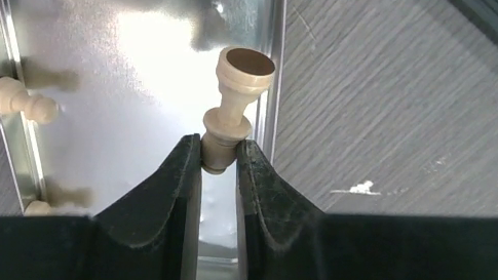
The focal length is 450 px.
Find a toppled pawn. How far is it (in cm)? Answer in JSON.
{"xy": [246, 68], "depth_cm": 12.1}
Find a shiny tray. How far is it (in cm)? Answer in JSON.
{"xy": [107, 28], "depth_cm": 18.6}
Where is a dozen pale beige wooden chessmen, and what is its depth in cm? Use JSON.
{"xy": [10, 100], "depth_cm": 18.8}
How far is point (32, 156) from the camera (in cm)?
22.1
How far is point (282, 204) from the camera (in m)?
0.087
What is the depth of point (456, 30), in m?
0.176
